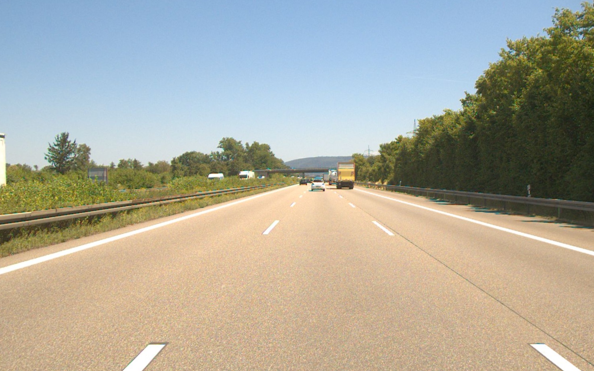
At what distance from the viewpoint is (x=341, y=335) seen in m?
6.32

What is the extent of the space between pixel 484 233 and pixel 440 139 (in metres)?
46.9

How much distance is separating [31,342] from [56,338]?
0.87ft

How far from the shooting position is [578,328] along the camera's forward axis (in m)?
6.70

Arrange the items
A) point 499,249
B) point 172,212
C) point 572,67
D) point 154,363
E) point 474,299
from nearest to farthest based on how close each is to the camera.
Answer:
point 154,363
point 474,299
point 499,249
point 172,212
point 572,67

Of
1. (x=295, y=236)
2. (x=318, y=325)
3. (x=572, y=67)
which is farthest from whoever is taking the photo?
(x=572, y=67)

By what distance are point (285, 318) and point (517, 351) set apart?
256 cm

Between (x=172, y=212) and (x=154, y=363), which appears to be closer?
(x=154, y=363)

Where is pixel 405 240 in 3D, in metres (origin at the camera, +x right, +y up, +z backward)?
(2.73, -1.32, -16.15)

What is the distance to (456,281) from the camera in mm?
9665

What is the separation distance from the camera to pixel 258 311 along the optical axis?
7.50 meters

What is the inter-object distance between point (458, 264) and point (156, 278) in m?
5.26

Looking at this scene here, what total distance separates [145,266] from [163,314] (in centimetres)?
410

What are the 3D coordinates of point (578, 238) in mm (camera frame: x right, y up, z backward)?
(7465, -1351, -16809)

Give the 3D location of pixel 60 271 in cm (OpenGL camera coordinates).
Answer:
(-383, -133, -1076)

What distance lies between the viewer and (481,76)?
48.1 m

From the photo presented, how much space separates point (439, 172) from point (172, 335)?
61695 millimetres

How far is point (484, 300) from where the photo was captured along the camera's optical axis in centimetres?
816

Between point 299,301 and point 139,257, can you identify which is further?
point 139,257

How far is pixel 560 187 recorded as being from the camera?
32.3 metres

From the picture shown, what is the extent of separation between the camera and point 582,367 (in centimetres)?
527

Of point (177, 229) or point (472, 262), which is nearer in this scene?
point (472, 262)

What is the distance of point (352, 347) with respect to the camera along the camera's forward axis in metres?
5.91
